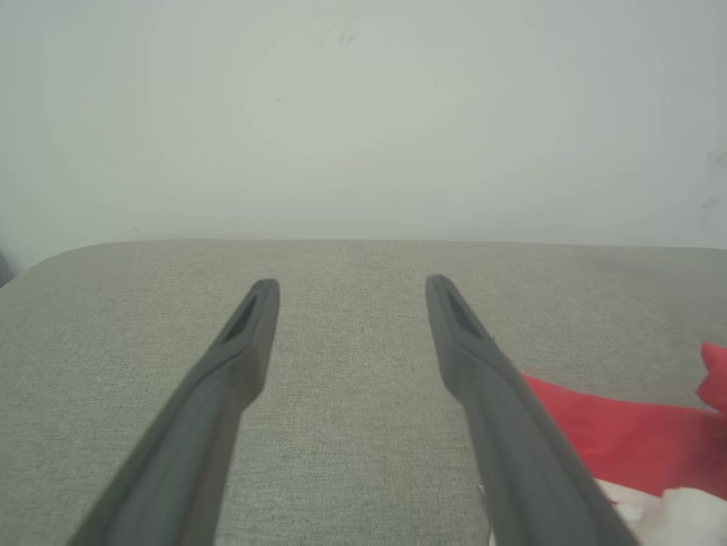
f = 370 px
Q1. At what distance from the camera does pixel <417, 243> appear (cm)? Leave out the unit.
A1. 51.8

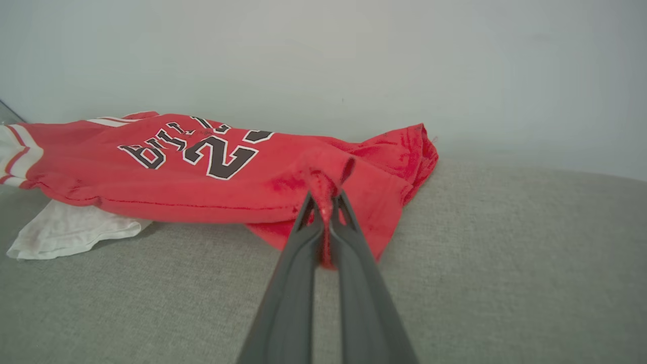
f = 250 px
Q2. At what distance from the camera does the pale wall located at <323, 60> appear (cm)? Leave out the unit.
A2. 36.4

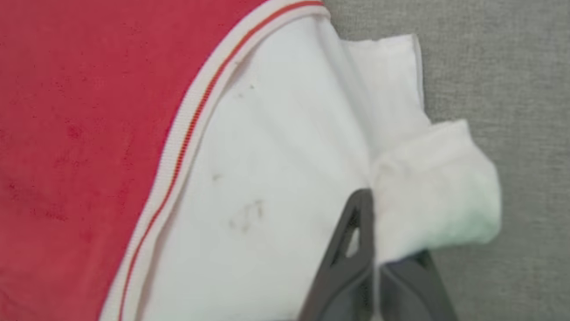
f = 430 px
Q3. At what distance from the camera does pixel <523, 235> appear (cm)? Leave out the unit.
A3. 14.6

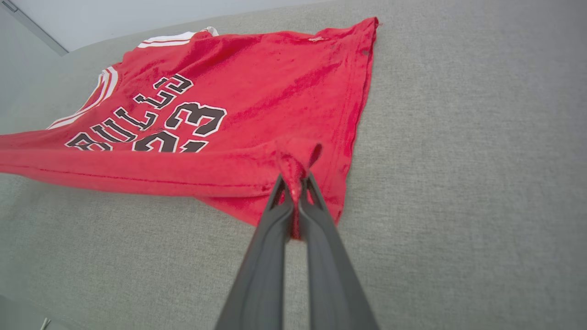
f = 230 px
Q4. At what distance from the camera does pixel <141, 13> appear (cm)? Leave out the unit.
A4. 62.8

